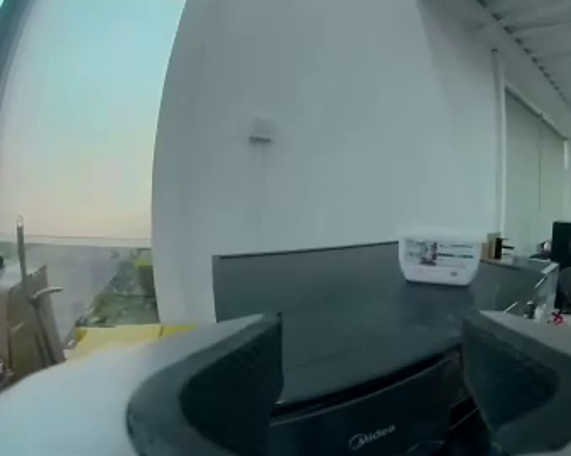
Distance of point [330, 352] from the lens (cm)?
26.2 cm
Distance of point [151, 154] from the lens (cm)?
119.2 cm
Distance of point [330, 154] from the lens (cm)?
110.5 cm
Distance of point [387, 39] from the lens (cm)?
110.0 cm
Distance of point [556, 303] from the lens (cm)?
142.0 cm
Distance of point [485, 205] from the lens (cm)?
162.3 cm
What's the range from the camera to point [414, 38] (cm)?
115.5 cm
